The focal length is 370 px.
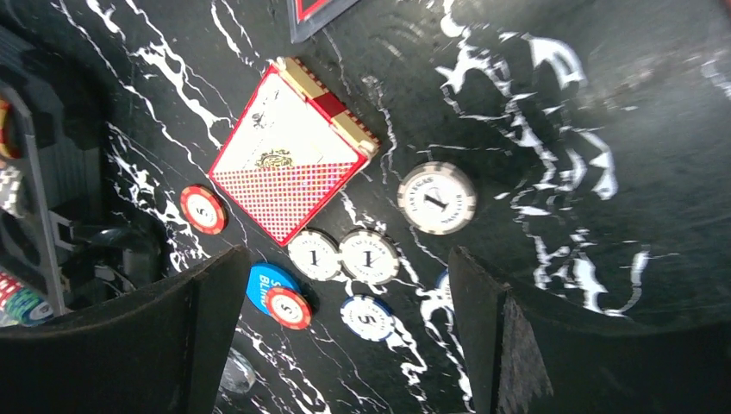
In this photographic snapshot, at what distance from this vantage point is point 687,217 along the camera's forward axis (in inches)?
6.28

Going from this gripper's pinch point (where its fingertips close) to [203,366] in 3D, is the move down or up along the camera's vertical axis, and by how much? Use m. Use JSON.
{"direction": "down", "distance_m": 0.028}

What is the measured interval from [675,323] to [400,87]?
17.9 cm

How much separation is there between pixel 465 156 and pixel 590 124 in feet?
0.179

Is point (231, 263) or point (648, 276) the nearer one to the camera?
point (231, 263)

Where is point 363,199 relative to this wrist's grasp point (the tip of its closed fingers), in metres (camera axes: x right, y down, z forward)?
(0.006, -0.024, 0.069)

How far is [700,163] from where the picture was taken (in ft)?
0.488

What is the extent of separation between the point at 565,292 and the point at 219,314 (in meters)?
0.172

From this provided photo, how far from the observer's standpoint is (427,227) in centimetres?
20.3

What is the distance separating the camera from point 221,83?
0.713 ft

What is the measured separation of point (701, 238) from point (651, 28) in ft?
0.305

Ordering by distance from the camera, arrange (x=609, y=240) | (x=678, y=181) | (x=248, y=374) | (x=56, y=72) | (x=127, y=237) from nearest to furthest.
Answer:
(x=678, y=181), (x=609, y=240), (x=56, y=72), (x=127, y=237), (x=248, y=374)

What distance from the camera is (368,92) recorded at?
18.7 centimetres

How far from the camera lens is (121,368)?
7.2 cm

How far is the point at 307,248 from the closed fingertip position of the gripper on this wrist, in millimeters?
105

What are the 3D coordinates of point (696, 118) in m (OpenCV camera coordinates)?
(0.127, -0.036, 0.143)

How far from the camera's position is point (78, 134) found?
0.250 metres

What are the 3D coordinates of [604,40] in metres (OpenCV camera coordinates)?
(0.092, -0.066, 0.142)

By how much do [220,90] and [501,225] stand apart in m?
0.178

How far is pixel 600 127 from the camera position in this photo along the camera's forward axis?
0.156 m

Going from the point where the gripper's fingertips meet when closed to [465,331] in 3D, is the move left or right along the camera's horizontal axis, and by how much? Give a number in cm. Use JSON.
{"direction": "right", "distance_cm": 4.1}

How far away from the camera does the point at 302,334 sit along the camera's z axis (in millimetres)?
303

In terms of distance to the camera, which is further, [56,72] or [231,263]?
[56,72]

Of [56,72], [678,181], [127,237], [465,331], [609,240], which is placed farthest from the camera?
[127,237]

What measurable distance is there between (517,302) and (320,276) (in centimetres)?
18.6

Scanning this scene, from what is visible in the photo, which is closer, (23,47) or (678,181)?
(678,181)

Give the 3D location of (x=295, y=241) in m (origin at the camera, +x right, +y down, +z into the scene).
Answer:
(-0.047, 0.020, 0.249)
